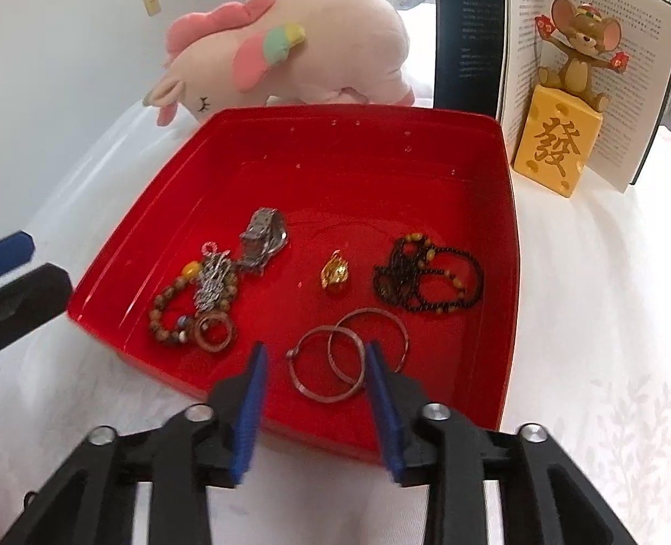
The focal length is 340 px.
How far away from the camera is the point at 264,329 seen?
215 millimetres

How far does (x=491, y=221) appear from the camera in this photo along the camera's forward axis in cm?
20.9

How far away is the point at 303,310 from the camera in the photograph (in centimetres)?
22.0

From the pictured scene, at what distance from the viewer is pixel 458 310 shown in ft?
0.667

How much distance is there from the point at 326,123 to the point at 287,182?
68 mm

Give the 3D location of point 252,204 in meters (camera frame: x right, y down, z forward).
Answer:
(-0.074, -0.060, 0.289)

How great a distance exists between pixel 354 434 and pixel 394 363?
0.156 feet

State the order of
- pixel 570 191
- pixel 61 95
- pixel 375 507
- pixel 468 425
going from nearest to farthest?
pixel 468 425 → pixel 375 507 → pixel 570 191 → pixel 61 95

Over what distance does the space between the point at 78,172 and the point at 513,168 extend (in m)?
0.624

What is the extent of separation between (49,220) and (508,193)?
560mm

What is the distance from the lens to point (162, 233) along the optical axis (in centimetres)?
24.8

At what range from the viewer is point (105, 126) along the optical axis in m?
0.982

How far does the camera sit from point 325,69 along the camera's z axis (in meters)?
0.298

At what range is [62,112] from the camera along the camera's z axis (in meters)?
0.772

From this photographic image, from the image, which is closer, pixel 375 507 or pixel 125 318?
pixel 375 507

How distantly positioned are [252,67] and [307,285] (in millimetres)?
215

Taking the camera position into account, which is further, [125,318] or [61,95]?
[61,95]

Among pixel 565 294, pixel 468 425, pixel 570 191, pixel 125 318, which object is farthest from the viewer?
pixel 570 191

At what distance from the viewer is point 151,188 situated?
0.225m

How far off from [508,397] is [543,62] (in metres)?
0.260

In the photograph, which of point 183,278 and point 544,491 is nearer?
point 544,491

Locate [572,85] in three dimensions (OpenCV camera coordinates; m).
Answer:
(0.200, -0.151, 0.193)

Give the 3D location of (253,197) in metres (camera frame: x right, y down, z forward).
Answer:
(-0.074, -0.068, 0.294)
